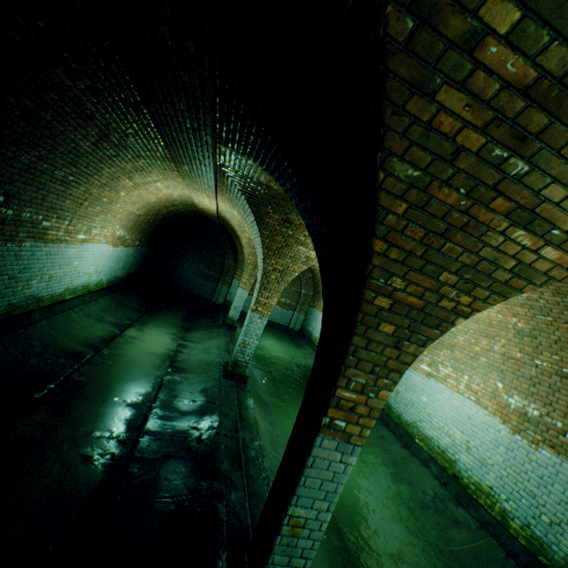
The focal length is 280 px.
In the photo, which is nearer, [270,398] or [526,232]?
[526,232]

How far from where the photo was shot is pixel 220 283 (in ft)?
54.7

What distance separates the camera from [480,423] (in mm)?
6020

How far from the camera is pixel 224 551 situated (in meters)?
3.01

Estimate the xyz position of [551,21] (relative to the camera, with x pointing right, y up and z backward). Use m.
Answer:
(0.97, 0.96, -1.03)

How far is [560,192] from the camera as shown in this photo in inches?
61.6

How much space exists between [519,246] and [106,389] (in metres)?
6.86

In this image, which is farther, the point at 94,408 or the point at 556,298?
the point at 94,408

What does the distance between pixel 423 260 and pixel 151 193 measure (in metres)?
8.78

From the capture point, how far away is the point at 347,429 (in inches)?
95.6

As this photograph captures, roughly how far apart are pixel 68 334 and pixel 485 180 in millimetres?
8458

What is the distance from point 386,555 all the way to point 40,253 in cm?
823

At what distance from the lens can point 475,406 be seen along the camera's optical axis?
6238 mm

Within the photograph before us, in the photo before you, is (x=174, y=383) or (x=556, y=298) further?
(x=174, y=383)

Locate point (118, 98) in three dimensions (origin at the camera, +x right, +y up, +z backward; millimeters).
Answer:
(-2069, 2325, -3551)

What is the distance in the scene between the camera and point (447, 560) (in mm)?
4566

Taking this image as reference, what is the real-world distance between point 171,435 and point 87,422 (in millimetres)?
1371

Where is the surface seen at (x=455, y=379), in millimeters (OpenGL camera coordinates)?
(4157, -2310, -6875)

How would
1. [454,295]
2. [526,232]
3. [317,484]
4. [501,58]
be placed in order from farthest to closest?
[317,484], [454,295], [526,232], [501,58]

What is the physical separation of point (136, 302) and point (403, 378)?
1056 cm

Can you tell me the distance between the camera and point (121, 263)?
10969 mm

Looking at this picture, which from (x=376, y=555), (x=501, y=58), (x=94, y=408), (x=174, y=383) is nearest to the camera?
(x=501, y=58)

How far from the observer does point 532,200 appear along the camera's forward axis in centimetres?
162
